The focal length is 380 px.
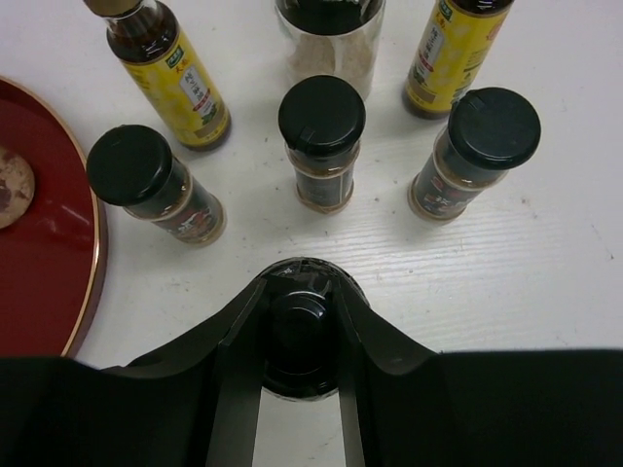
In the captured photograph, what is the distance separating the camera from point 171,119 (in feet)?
0.80

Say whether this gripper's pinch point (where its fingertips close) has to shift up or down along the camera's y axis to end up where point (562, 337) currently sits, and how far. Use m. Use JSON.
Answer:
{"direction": "down", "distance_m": 0.047}

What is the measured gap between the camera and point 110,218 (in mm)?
281

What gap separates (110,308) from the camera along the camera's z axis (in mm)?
266

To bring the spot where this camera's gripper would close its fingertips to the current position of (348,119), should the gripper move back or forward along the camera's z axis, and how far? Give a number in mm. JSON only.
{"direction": "forward", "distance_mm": 26}

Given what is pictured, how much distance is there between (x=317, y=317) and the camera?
0.413 ft

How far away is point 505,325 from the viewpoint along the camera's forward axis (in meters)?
0.25

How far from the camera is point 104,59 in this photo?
0.31 meters

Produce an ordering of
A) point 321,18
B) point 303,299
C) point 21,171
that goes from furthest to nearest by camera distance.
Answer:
point 21,171, point 321,18, point 303,299

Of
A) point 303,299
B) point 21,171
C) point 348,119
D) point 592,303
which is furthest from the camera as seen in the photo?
point 21,171

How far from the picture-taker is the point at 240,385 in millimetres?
92

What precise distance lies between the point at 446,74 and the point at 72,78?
290 mm

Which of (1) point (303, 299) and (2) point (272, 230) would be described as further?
(2) point (272, 230)

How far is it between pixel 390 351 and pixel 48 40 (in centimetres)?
38.9

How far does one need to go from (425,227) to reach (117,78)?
27.0 centimetres

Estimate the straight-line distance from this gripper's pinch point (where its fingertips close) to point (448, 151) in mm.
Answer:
101

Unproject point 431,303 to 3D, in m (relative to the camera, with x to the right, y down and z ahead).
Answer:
(0.080, 0.045, 0.258)

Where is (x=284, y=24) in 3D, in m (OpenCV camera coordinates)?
(-0.016, -0.121, 0.216)

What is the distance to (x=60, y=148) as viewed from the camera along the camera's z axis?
0.29 m

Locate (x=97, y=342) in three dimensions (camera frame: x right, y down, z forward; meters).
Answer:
(-0.148, 0.073, 0.261)

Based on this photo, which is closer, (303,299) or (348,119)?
(303,299)

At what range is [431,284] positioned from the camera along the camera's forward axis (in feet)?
0.85

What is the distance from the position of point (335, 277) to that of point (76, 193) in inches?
9.29

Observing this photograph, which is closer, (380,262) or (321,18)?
(321,18)

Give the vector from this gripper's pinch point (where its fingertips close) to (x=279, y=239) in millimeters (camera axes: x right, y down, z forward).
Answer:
(-19, -17, 123)

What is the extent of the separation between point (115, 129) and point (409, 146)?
0.640 ft

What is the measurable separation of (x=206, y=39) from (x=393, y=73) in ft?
0.51
